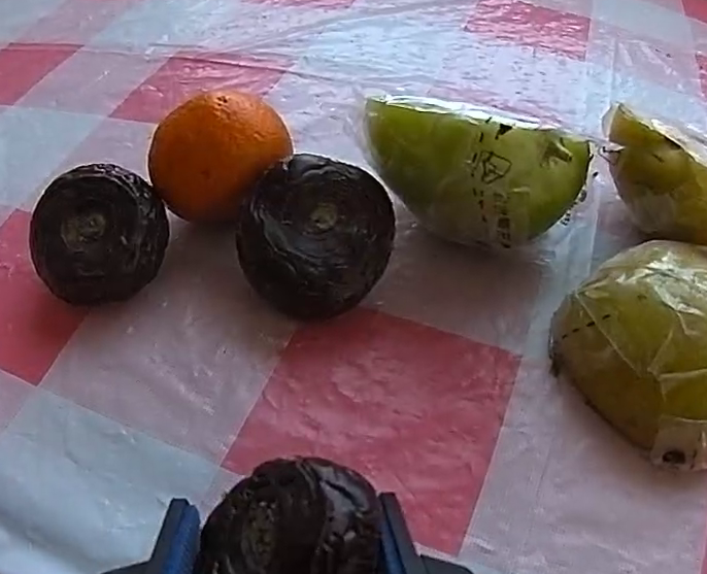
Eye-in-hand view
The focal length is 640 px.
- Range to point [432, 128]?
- Its depth is about 14.4 cm.
